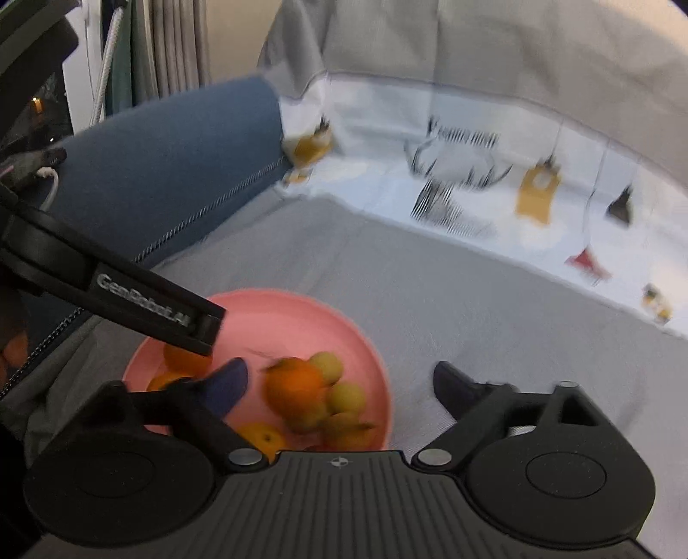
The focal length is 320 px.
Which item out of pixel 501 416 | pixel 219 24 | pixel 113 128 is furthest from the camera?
pixel 219 24

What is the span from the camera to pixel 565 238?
39.9 centimetres

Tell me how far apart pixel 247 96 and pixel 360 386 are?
0.430 metres

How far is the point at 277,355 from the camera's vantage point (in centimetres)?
24.8

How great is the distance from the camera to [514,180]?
43.7cm

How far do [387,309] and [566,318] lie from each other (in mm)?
207

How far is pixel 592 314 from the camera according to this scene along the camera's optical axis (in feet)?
0.967

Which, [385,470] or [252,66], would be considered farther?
[252,66]

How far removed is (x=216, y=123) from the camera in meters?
0.350

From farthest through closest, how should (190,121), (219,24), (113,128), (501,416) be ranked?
(219,24) > (190,121) > (113,128) > (501,416)

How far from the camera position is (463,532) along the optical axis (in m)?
0.036

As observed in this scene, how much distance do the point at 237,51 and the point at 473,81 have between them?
691 millimetres

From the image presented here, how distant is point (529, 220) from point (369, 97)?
0.320m

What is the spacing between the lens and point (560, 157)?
383mm

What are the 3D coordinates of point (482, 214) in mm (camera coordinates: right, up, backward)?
(206, 107, -431)

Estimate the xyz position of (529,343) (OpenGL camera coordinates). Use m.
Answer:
(0.182, -0.053, -0.271)

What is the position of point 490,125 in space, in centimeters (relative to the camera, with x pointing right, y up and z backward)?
(22.7, 24.6, -40.6)

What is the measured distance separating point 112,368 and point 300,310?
0.575 feet

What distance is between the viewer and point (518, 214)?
0.432 metres

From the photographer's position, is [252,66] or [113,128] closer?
[113,128]

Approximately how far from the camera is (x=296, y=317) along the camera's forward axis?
0.269 m

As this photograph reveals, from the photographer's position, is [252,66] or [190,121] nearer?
[190,121]

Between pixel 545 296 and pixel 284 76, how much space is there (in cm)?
51.9
